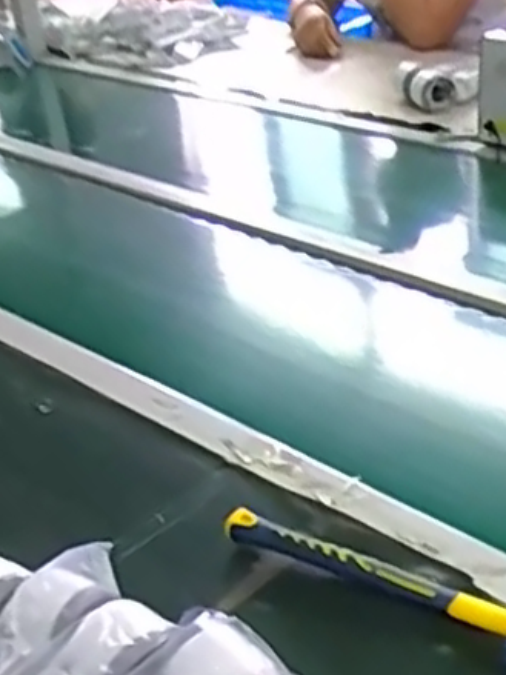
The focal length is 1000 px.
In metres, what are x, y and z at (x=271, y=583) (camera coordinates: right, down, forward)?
(0.013, 0.171, 0.688)

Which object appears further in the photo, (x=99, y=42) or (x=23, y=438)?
(x=99, y=42)

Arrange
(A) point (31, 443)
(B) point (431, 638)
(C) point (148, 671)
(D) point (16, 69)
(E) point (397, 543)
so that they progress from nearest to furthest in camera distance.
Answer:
(C) point (148, 671)
(B) point (431, 638)
(E) point (397, 543)
(A) point (31, 443)
(D) point (16, 69)

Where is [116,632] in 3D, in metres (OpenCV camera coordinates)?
(-0.079, 0.172, 0.581)

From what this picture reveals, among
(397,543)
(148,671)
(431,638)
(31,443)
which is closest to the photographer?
(148,671)

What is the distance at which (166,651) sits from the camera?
0.572 metres

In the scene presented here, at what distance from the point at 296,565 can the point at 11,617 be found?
0.631ft

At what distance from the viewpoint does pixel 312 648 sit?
2.119ft

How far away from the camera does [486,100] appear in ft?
4.456

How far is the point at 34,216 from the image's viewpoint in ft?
5.264

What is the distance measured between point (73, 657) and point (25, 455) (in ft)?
1.067

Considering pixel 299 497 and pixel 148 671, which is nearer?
pixel 148 671

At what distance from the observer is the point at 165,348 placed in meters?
1.811

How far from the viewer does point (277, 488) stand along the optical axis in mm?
787

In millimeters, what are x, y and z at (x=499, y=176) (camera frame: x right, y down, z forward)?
(337, -221, 1369)

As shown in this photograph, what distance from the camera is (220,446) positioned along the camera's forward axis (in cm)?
83.6

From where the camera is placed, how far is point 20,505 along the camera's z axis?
0.815 metres

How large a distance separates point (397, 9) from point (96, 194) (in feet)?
2.386

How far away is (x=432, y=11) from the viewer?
1896 millimetres

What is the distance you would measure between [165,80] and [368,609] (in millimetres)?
1502

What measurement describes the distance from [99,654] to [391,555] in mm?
219

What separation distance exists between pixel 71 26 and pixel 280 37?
417 millimetres

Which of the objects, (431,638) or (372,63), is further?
(372,63)
